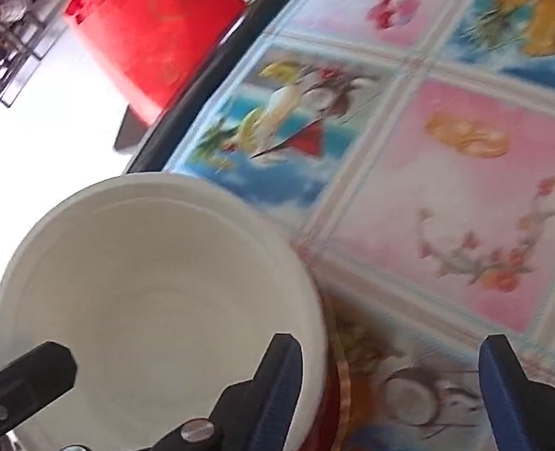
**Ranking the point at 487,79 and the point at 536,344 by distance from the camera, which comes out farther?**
The point at 487,79

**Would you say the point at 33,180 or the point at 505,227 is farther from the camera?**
The point at 33,180

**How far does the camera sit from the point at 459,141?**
24.1 centimeters

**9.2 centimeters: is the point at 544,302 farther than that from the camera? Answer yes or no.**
Yes

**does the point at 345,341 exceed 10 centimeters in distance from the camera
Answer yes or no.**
Yes

